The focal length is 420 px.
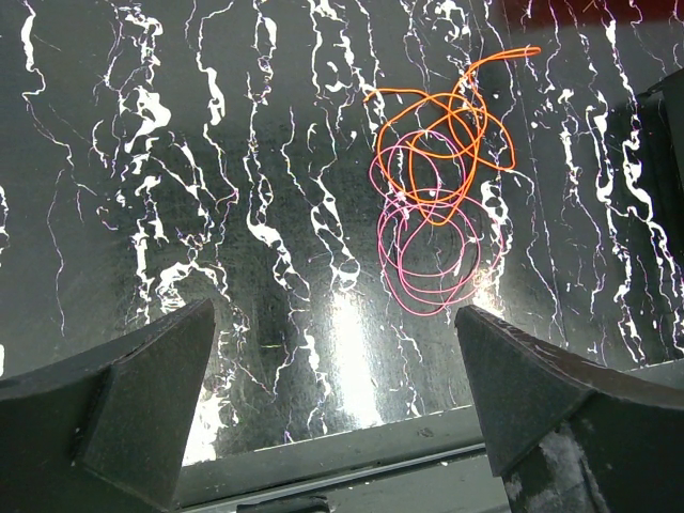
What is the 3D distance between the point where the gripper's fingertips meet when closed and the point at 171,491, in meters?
0.073

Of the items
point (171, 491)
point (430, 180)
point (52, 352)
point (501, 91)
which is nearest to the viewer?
point (171, 491)

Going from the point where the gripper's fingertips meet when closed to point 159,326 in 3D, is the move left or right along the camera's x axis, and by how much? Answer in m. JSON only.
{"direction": "left", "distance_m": 0.048}

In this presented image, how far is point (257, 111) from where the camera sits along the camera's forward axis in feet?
1.201

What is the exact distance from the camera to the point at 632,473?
6.5 cm

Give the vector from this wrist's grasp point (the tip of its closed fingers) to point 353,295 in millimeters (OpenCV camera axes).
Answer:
(10, 11, 213)

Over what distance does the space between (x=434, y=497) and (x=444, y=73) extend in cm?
39.0

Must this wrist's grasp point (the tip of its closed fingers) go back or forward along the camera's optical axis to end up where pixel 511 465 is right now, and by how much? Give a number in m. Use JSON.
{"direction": "back", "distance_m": 0.043}

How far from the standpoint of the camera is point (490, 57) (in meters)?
0.418

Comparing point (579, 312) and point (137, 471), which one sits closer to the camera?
point (137, 471)

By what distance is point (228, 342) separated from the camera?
1.111 feet

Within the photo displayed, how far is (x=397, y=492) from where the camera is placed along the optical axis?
0.347 metres

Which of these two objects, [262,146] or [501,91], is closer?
[262,146]

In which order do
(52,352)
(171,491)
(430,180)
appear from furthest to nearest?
(430,180) > (52,352) > (171,491)

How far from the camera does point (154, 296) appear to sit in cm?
33.2

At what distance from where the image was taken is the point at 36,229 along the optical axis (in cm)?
32.1

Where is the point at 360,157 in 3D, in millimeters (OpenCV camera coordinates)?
(16, -93, 379)

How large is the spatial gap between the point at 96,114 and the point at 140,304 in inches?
6.32

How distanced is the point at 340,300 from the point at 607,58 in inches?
15.53

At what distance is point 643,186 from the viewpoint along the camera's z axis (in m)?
0.435

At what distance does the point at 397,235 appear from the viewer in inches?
14.74

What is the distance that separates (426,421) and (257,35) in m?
0.377

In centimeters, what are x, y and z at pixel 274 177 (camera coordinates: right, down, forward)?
(-6.0, -7.2, 36.2)

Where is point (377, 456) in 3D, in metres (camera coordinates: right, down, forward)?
(0.029, 0.168, 0.355)

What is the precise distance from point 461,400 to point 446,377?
0.024 m

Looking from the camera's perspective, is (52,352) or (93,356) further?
(52,352)

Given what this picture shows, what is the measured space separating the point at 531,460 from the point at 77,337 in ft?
1.096
